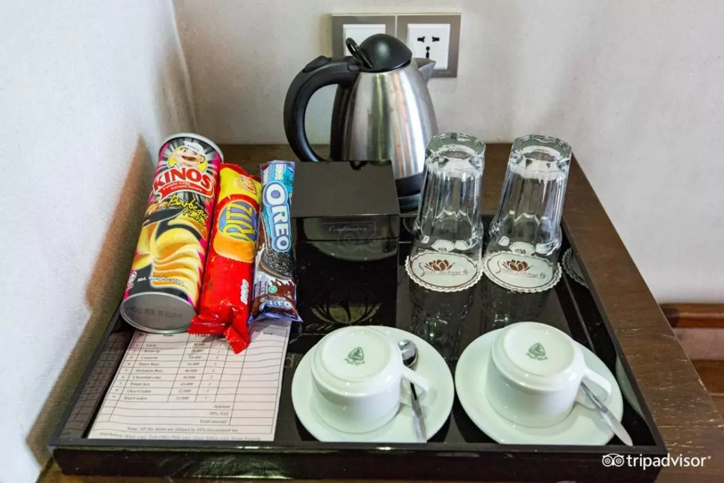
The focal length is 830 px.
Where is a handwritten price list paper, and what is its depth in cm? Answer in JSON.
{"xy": [195, 387], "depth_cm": 66.8}
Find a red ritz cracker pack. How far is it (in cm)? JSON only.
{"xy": [230, 259], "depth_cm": 73.4}
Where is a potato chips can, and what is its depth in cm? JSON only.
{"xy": [174, 237], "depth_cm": 71.9}
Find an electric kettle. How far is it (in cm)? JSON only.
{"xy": [369, 109], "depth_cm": 81.7}
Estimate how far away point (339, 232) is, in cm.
71.8
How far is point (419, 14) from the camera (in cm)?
90.0
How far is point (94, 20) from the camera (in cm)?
70.6
